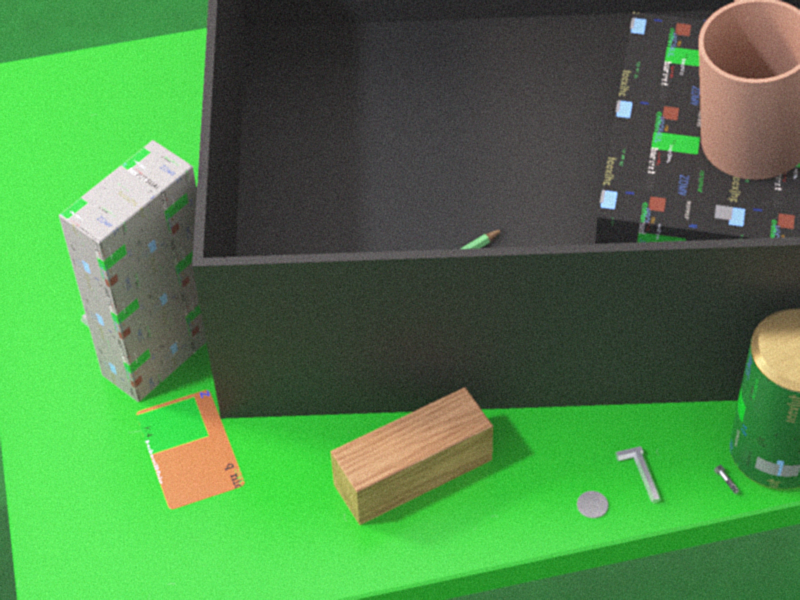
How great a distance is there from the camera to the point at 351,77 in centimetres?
144.2

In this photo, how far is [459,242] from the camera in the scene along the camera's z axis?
133.2 centimetres

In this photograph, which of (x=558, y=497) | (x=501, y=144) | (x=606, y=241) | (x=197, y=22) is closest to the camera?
(x=558, y=497)

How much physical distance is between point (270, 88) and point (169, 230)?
30.0cm

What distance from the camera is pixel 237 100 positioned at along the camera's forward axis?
1.388 metres

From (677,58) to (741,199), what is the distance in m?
0.150

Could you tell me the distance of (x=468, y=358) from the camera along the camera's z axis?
1.193 metres

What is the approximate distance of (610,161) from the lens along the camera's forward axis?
4.313ft

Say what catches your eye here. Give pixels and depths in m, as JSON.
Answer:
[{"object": "block", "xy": [412, 455], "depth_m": 1.168}, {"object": "box", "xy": [138, 268], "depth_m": 1.163}]

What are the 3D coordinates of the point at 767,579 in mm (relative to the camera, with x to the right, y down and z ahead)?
(390, 296, 1875)

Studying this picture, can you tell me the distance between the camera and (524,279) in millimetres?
1127

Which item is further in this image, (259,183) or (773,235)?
(259,183)

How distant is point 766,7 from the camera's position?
1.259 m

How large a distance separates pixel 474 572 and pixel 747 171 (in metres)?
0.364

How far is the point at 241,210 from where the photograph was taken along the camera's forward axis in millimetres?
1357

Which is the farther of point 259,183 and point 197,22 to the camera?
point 197,22

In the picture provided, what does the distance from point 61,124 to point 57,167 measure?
4.7 cm

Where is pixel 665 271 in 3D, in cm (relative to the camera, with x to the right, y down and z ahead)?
(16.9, -1.8, 112.4)
